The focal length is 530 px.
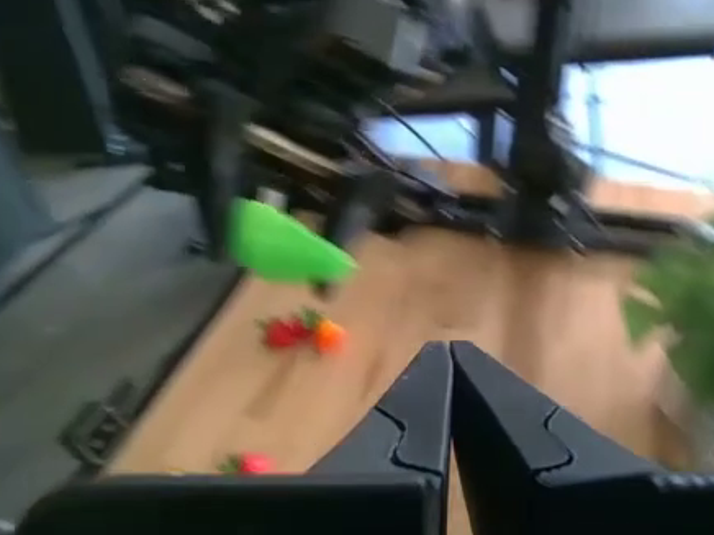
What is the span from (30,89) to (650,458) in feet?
9.870

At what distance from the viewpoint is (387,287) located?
0.687 m

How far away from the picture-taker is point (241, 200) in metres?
0.242

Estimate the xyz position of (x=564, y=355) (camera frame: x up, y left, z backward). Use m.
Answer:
(-0.098, -0.231, -0.572)

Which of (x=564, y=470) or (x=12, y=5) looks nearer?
(x=564, y=470)

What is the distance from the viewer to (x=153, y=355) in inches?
68.94

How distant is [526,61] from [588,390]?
366 millimetres

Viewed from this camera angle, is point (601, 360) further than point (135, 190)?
No

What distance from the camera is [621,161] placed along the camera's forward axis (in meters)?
2.300

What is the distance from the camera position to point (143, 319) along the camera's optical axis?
74.39 inches

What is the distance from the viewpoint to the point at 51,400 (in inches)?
65.78

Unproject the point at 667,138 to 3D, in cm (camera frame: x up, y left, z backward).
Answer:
(61.7, -147.9, -239.3)

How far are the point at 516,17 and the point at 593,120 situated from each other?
6.192 feet

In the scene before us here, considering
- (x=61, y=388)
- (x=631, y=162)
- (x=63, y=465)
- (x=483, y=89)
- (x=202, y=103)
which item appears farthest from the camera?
(x=631, y=162)

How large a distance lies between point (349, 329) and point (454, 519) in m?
0.253

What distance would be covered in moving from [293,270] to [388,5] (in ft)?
0.456

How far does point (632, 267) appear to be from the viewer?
2.150 ft

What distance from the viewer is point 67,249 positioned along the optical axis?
7.410 ft

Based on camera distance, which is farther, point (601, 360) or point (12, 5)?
point (12, 5)

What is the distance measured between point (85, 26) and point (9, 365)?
1543mm

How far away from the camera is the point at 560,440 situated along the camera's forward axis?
0.063 meters

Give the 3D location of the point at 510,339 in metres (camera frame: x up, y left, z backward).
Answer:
(-0.083, -0.177, -0.598)

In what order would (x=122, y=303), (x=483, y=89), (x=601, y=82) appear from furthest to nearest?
(x=601, y=82) > (x=122, y=303) > (x=483, y=89)
